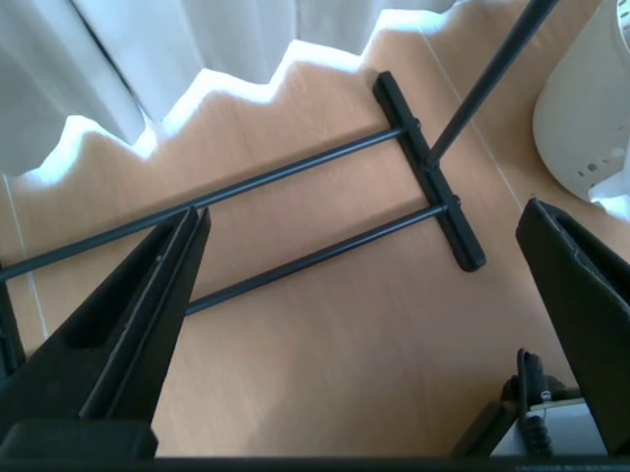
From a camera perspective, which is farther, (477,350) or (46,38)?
(477,350)

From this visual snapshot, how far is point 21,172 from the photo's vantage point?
0.762 meters

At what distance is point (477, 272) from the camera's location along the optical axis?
0.761 m

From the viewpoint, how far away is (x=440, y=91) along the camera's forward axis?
0.866 metres

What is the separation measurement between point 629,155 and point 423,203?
326 millimetres

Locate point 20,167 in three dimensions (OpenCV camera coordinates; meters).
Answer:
(-0.506, -0.119, 0.754)

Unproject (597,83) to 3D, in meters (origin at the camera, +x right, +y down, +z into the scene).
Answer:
(0.420, -0.227, 0.619)

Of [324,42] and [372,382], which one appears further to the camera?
[324,42]

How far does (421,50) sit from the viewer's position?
894 millimetres

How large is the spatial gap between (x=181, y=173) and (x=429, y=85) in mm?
519

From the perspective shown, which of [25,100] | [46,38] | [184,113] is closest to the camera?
[46,38]

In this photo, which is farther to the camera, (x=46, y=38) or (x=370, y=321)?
(x=370, y=321)

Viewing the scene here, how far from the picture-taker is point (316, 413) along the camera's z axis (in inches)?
27.01

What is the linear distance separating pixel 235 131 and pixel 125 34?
0.262 meters

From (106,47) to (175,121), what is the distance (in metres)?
0.237

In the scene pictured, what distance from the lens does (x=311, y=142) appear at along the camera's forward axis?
824 mm

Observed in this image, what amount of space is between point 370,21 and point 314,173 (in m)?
0.309

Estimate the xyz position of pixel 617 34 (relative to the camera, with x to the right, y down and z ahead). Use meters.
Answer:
(0.406, -0.270, 0.558)

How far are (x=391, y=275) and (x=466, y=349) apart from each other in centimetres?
17.7

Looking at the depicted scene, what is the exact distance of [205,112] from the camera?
0.834 meters

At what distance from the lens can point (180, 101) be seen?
2.744 feet

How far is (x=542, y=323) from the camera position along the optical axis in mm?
736

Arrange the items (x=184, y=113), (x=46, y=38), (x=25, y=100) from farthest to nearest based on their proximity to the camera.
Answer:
(x=184, y=113)
(x=25, y=100)
(x=46, y=38)
